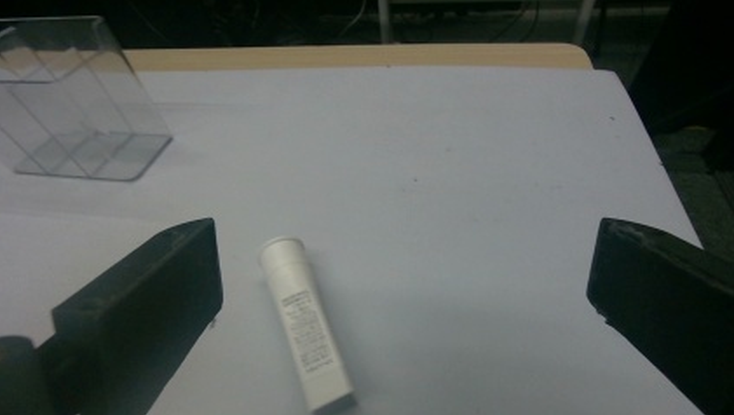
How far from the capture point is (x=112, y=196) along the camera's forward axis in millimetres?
284

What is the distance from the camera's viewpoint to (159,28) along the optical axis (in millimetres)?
1341

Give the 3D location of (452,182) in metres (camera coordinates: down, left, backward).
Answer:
(-0.017, -0.058, -0.255)

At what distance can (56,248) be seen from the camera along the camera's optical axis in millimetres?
253

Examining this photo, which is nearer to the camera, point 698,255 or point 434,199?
point 698,255

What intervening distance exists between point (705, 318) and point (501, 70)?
322mm

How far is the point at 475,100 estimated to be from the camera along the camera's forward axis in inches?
12.43

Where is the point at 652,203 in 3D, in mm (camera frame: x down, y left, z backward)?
(-3, -173, -227)

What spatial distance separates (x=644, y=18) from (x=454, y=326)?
7.220ft

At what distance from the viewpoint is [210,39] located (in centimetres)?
149.5

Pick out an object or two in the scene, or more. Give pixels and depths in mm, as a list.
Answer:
- white tube [307, 339]: 168 mm
- table [487, 156]: 269 mm

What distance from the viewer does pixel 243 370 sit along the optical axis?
18.4 cm

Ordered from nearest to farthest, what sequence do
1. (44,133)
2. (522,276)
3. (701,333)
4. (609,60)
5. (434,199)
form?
(701,333)
(522,276)
(434,199)
(44,133)
(609,60)

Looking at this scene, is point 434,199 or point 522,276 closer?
point 522,276

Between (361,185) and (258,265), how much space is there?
0.284ft

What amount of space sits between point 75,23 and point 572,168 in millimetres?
351

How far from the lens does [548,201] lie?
236 millimetres

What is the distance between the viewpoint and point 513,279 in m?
0.202
